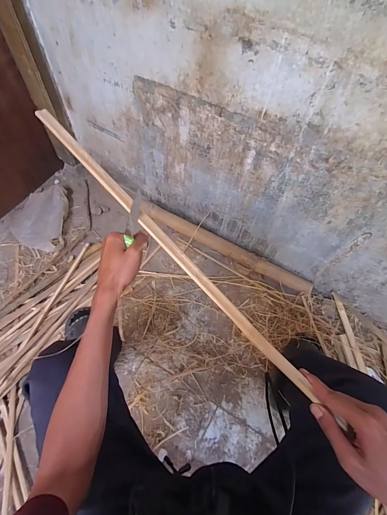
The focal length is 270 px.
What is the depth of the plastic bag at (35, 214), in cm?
119.1
